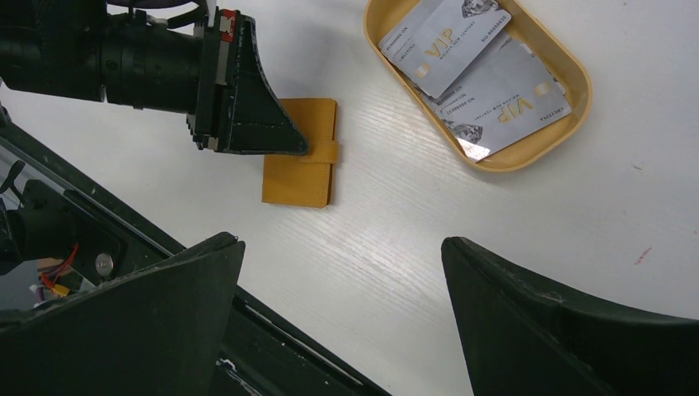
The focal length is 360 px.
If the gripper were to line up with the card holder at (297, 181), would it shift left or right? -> left
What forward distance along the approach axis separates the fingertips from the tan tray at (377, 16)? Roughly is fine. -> around 239 millimetres
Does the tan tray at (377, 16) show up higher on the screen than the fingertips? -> yes
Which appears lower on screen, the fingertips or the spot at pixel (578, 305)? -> the spot at pixel (578, 305)
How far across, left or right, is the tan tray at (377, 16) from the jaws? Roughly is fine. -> right 29 millimetres
